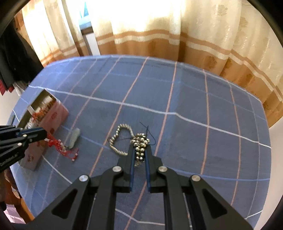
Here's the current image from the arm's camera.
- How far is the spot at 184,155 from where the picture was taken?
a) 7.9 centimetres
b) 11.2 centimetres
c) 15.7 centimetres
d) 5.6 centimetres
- c) 15.7 centimetres
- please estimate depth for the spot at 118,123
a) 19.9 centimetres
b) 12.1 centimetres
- a) 19.9 centimetres
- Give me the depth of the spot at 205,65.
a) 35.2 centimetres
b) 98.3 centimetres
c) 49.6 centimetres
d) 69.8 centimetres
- c) 49.6 centimetres
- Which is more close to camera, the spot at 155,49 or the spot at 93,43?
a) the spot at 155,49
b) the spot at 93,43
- a) the spot at 155,49
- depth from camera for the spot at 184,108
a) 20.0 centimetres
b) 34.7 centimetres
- a) 20.0 centimetres
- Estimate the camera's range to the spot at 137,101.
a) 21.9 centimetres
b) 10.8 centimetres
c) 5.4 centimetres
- a) 21.9 centimetres
